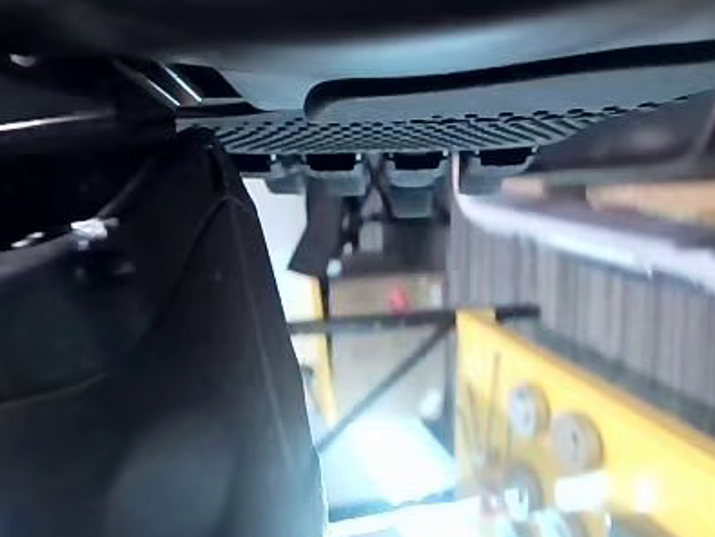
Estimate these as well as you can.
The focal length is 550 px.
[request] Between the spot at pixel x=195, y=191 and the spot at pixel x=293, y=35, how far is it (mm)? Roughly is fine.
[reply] 21 mm
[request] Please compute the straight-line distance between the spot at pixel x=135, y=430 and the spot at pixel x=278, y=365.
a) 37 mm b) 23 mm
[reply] b
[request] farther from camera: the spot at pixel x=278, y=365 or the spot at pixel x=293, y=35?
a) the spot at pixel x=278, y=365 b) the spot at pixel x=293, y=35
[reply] a
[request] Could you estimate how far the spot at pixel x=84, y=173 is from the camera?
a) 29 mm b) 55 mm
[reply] b
